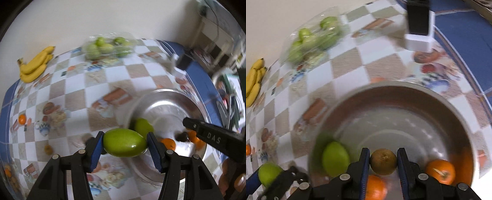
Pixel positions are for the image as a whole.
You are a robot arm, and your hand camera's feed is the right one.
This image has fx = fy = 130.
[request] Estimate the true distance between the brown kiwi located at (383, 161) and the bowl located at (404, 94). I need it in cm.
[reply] 10.1cm
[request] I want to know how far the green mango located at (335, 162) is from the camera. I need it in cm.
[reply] 16.5cm
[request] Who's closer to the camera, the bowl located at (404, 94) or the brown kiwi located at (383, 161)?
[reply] the brown kiwi
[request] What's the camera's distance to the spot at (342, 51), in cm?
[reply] 28.7cm
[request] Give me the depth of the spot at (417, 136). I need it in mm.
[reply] 172mm
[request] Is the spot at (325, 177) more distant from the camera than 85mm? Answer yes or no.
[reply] yes
